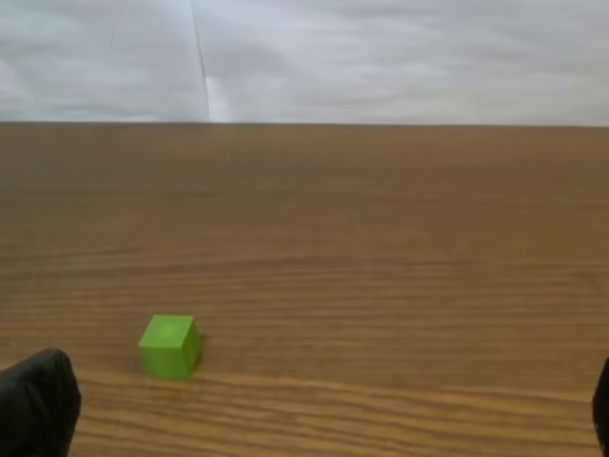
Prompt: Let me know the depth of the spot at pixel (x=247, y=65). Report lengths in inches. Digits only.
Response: 24.3

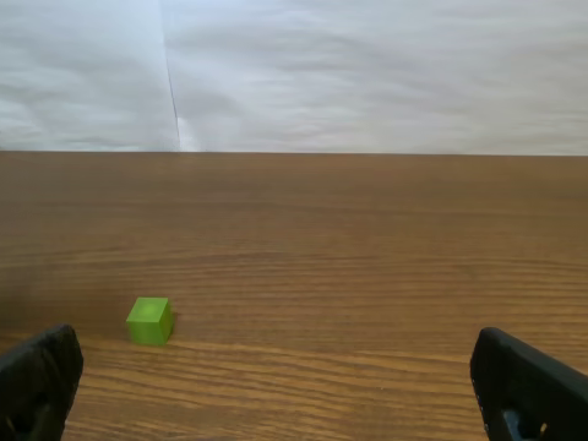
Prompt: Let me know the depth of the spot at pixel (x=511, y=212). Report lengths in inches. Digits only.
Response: 18.8

